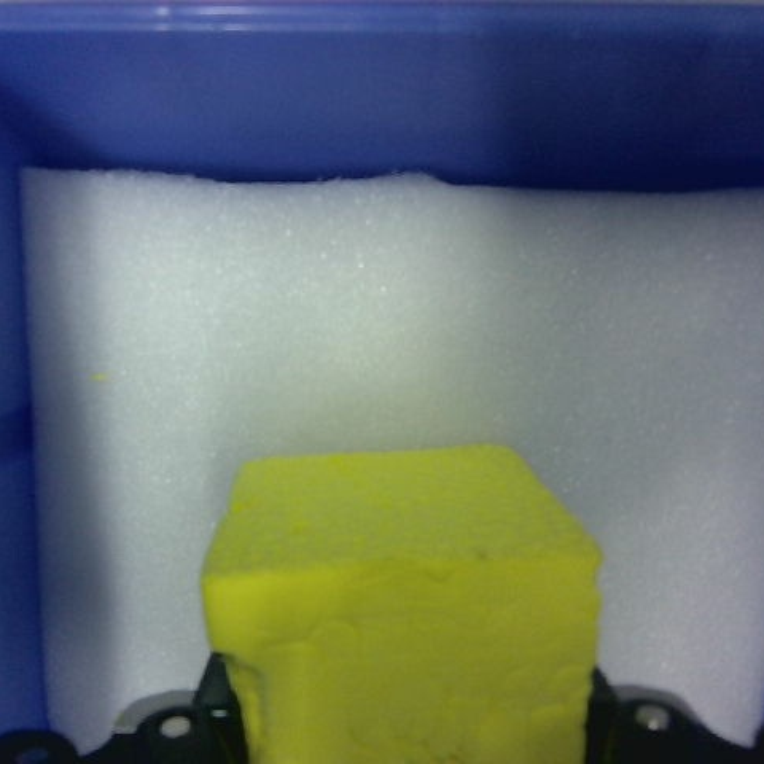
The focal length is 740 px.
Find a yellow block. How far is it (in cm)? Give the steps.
Location: (403, 600)
Endpoints: (206, 604), (597, 604)
Span in pixels = 597 − 206 = 391 px
Actual span ≈ 6.5 cm
Depth = focal length × actual span / span in pixels = 740 × 6.5 / 391 = 12.3 cm
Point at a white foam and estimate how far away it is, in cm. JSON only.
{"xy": [220, 325], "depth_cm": 18.0}
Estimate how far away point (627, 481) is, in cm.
18.3
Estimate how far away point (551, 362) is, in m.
0.179
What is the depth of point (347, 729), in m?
0.124
